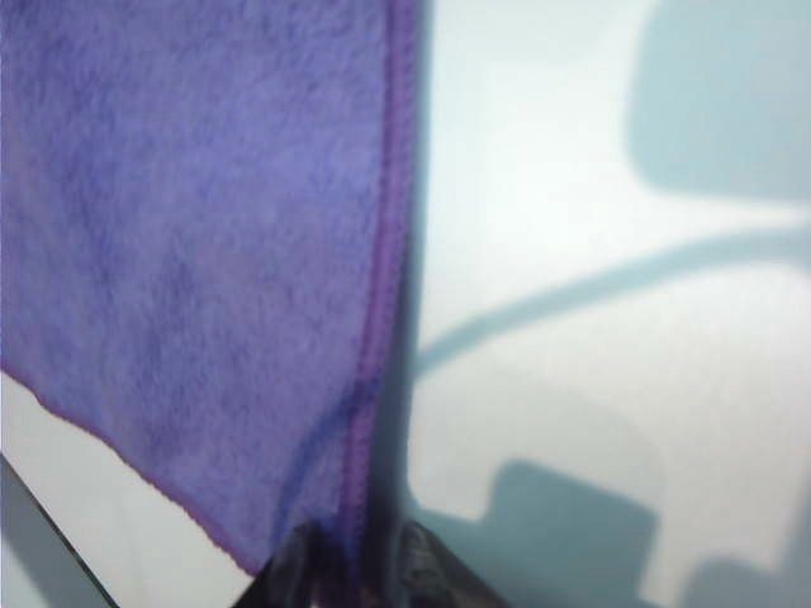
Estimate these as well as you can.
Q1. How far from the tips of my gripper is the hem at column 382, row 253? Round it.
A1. Approximately 2 in

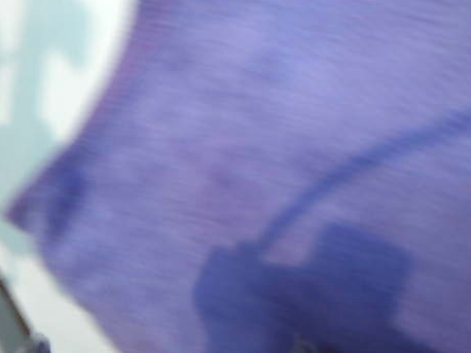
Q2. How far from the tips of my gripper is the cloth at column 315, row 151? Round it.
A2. Approximately 2 in

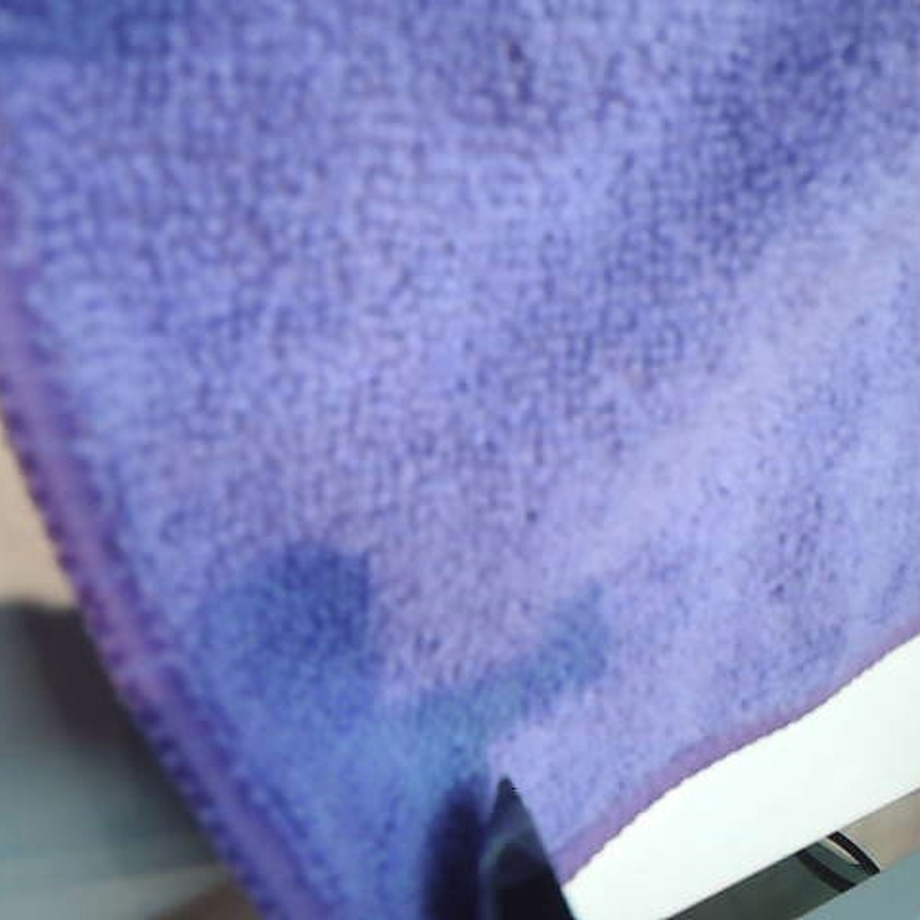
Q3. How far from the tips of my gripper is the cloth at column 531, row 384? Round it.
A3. Approximately 2 in

